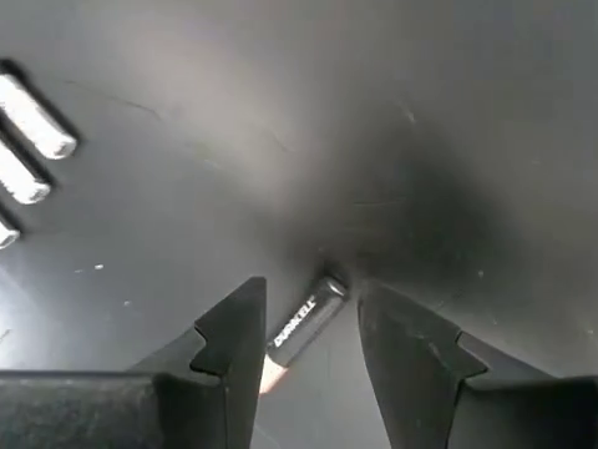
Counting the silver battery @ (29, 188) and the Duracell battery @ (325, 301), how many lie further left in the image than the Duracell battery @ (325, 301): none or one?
One.
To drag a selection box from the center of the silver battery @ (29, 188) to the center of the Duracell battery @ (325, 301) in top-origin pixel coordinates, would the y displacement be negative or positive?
Positive.
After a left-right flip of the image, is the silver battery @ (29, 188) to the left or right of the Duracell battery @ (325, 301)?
Right.
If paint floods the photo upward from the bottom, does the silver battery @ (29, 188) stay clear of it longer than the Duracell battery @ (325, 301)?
Yes.
